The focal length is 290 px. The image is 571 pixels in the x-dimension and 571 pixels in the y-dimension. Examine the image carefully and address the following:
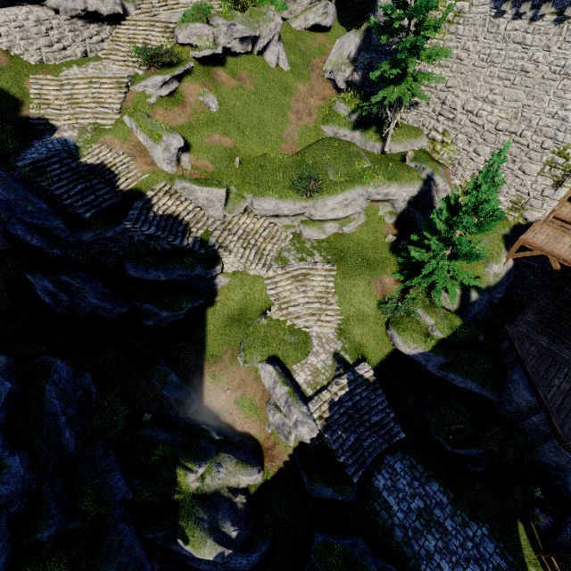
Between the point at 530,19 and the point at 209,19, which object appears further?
the point at 209,19

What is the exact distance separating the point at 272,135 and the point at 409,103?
30.8 feet

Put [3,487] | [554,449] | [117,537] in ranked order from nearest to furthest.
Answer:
[3,487] < [117,537] < [554,449]

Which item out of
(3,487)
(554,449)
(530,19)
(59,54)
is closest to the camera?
(3,487)

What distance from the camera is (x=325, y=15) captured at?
23266 millimetres

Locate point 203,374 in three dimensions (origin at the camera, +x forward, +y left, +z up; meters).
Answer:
(15.91, 4.55, -4.95)

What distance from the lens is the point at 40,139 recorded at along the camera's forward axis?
15789 millimetres

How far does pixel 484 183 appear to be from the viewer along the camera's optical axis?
12.0 m

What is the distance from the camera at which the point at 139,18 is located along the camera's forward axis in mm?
18688

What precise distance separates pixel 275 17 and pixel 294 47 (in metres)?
3.44

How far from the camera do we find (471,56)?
627 inches

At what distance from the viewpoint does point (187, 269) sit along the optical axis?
15.4 meters

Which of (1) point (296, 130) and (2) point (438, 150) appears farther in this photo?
(1) point (296, 130)

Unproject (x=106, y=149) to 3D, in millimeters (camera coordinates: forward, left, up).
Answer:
(15945, 9991, 7599)

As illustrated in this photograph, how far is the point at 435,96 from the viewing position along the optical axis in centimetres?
1784

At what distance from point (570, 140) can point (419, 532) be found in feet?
66.5

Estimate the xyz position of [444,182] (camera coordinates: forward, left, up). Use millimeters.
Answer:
(16734, -9335, 6040)

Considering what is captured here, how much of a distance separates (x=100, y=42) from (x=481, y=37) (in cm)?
2323

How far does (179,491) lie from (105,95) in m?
21.0

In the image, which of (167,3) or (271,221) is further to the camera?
(167,3)

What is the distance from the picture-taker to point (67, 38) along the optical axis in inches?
698

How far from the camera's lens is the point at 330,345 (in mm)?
15719

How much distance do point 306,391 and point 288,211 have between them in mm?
10368
